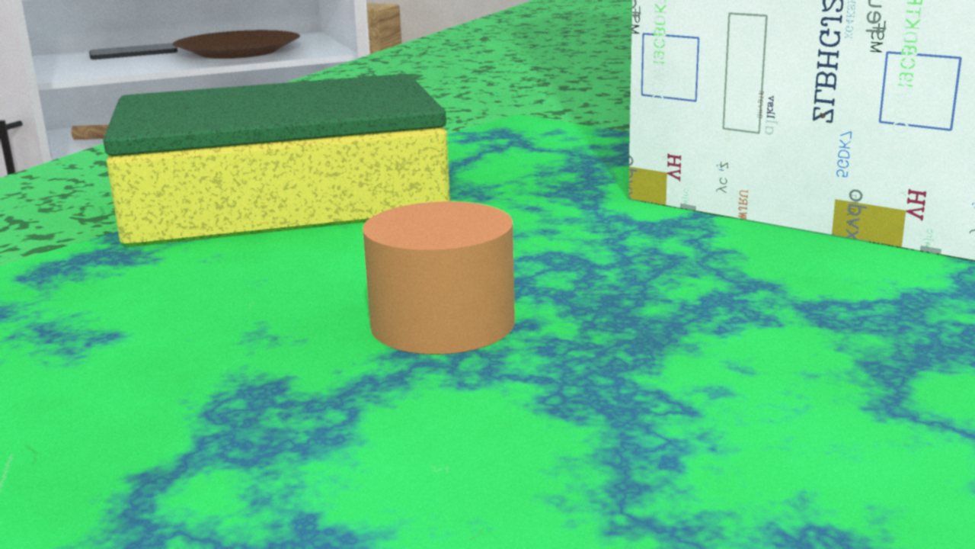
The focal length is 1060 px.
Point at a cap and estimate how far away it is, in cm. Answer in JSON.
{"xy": [439, 277], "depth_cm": 25.6}
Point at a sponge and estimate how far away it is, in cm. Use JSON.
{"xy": [273, 157], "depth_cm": 34.5}
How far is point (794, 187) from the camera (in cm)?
33.8
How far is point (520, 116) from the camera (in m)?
0.505
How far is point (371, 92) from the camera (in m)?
0.385
